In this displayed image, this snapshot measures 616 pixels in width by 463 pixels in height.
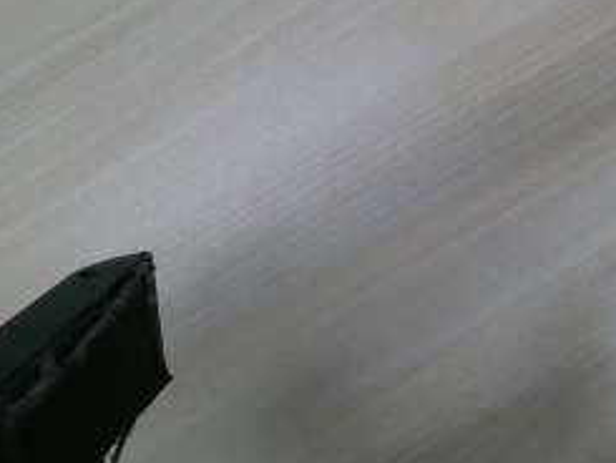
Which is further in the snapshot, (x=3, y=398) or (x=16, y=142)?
(x=16, y=142)

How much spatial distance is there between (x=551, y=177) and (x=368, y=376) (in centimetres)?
6.4

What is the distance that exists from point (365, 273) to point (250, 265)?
29mm

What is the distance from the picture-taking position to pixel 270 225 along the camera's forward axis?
13.8cm

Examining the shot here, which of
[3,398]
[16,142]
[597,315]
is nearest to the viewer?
[3,398]

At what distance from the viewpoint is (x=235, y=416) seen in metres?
0.130

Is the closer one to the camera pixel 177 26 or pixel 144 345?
pixel 144 345

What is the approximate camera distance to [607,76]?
12.8 centimetres

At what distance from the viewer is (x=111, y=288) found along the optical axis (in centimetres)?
8.3

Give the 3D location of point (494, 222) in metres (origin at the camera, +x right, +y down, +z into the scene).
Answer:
(0.044, -0.002, 0.126)

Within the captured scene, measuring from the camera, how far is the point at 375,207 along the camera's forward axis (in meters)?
0.133

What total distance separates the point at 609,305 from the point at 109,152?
0.432 feet

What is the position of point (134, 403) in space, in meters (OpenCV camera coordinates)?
(-0.027, 0.027, 0.088)

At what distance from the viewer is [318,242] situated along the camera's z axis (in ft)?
0.442

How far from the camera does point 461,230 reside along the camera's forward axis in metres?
0.128

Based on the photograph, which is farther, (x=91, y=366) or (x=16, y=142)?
(x=16, y=142)

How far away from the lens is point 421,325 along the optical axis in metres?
0.125

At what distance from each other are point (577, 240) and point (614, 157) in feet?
0.074

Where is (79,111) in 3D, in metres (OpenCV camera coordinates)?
(-0.062, -0.033, 0.158)

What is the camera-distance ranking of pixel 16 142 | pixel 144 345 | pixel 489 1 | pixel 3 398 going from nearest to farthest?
1. pixel 3 398
2. pixel 144 345
3. pixel 489 1
4. pixel 16 142

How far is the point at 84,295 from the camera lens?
0.080 metres

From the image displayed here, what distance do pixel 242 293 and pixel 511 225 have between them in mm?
67

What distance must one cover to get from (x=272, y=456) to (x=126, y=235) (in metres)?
0.067
